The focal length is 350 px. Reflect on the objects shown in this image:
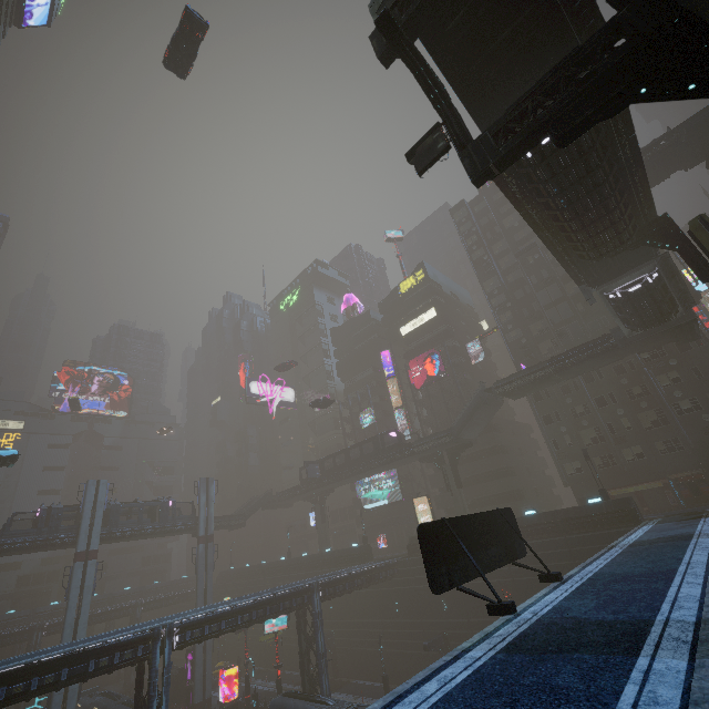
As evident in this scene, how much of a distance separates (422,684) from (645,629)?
4947 mm

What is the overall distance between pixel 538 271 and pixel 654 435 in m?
23.5

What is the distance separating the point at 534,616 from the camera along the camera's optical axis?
1002cm

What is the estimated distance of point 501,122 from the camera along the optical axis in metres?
11.8

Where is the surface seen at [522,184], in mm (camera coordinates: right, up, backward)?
(8537, 8649, -18031)

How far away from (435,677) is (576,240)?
883 inches

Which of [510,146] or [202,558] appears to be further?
[202,558]

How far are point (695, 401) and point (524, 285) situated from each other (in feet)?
76.9

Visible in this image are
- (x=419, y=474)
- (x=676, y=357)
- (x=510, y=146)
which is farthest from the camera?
(x=419, y=474)

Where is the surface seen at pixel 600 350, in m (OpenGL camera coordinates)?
(23.25, 0.37, -33.44)

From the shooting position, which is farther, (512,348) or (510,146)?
(512,348)

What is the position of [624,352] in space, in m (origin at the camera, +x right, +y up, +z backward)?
(26.01, 0.16, -34.19)

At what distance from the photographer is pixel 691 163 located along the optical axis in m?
34.3

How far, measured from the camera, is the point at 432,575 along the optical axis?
11211 millimetres

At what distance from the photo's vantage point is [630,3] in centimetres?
953

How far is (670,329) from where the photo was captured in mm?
30500

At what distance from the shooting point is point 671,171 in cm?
3475

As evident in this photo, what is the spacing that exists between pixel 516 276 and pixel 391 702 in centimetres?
5401

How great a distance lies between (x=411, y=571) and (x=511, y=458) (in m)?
20.2

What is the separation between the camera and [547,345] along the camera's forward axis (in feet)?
154

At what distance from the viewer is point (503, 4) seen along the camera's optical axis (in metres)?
13.4

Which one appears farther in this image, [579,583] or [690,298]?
[690,298]

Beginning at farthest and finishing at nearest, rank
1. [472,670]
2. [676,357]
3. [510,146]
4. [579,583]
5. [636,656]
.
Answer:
[676,357] → [579,583] → [510,146] → [472,670] → [636,656]
